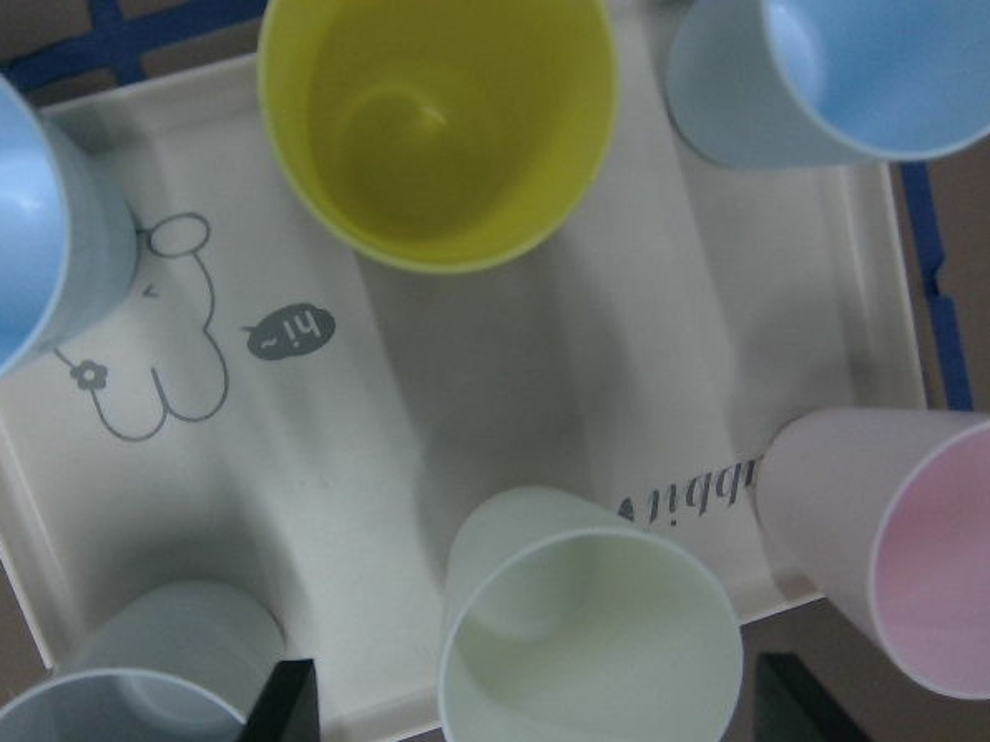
Input: Lateral offset direction of the cup seen at (592, 663) relative to the TCP: left or right?
Output: right
Input: What's the remaining forward stroke to the cup seen at (592, 663)?
Output: 0.086 metres
